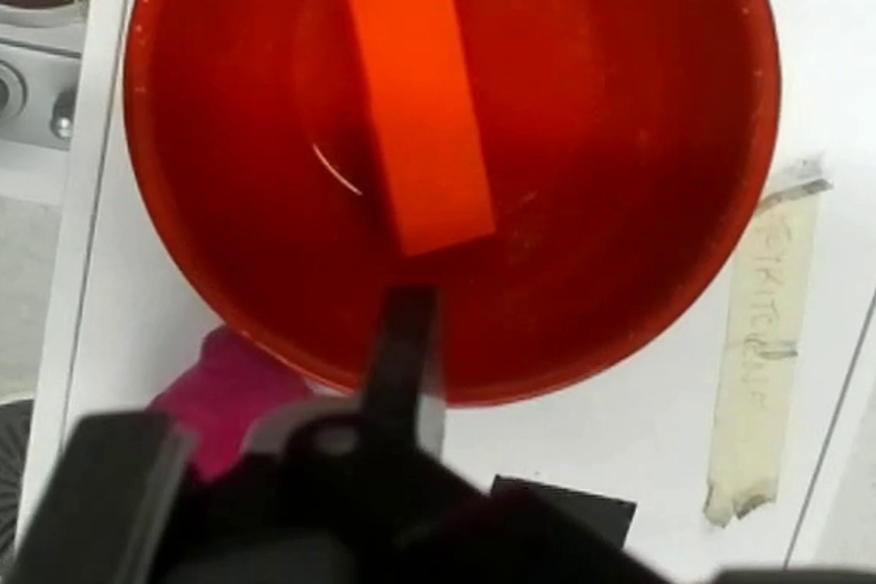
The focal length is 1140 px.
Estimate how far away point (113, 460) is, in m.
0.110
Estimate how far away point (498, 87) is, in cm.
33.0
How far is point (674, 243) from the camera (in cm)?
30.1
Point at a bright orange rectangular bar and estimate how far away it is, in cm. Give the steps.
Location: (416, 86)
Endpoints: (363, 96), (468, 77)
Span in the image = √((468 − 363)² + (96 − 77)²) = 107 px
Physical span ≈ 2.9 cm
Distance = focal length × physical span / span in the image = 1140 × 2.9 / 107 = 30.9 cm
